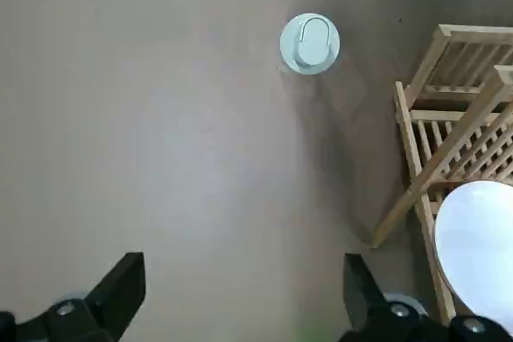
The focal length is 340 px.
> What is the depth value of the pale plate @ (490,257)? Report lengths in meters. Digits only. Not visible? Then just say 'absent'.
0.428
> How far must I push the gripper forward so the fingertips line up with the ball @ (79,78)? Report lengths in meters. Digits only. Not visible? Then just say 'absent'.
absent
